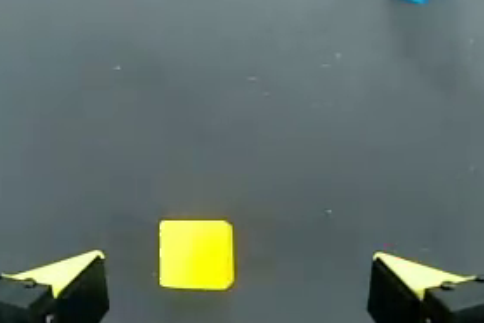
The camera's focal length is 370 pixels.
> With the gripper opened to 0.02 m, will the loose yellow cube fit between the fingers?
No
